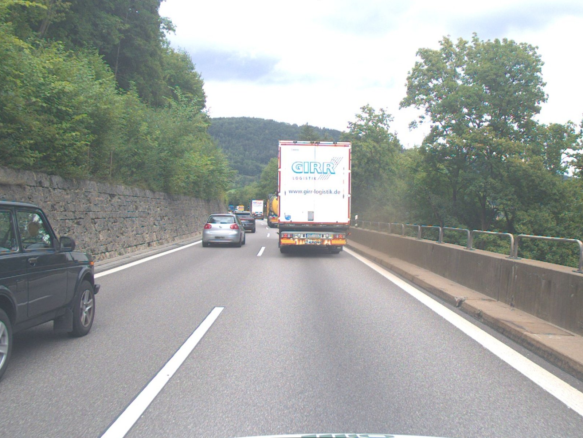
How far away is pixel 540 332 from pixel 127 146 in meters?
19.7

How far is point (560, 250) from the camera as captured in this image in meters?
27.7

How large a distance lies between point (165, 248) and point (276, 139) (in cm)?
825

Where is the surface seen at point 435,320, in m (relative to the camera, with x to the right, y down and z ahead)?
(2.10, 1.40, 8.47)

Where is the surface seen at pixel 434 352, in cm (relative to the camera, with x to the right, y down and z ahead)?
(162, 144, 663)

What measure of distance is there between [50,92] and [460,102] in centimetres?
2170

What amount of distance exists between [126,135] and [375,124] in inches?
1324

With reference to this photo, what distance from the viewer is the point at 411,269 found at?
14.5 m

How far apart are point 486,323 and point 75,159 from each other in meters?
13.4

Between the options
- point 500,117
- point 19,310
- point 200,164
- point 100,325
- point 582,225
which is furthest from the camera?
point 200,164

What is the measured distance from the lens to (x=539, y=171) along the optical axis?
2694 cm

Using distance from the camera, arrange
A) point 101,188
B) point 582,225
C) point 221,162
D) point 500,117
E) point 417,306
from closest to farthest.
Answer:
point 417,306
point 582,225
point 101,188
point 500,117
point 221,162

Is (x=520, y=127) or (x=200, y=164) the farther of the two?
(x=200, y=164)

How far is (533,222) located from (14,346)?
26360mm

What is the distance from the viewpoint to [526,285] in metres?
8.91

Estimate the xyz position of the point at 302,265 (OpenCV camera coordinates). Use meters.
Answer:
(0.32, 1.31, 17.26)

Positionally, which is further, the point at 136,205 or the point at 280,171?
the point at 136,205

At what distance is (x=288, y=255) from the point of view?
71.6 feet

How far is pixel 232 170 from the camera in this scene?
62.5 m

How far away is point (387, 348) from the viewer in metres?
6.80

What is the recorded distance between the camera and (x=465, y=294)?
10406mm

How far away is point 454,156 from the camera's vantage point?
32.0m

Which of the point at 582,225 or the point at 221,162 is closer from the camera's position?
the point at 582,225
